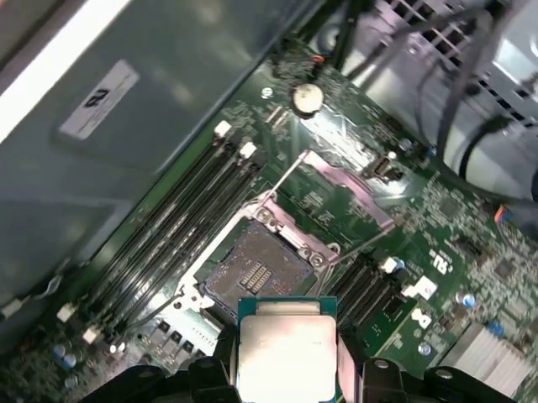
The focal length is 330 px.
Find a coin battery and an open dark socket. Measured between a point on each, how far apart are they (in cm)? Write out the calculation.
Coin battery: pixel (306, 98), depth ≈ 22.0 cm
Open dark socket: pixel (251, 269), depth ≈ 22.1 cm
Difference across the image ≈ 11.9 cm
Depth difference = 22.1 - 22.0 = 0.1 cm
Straight-line distance = √(difference across the image² + depth difference²) = √(11.9² + 0.1²) = 11.9 cm
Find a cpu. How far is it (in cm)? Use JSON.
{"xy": [286, 348], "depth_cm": 14.6}
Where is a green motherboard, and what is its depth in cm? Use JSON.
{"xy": [437, 227], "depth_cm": 23.0}
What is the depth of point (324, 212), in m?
0.226
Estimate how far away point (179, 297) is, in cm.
21.8
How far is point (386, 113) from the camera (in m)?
0.230
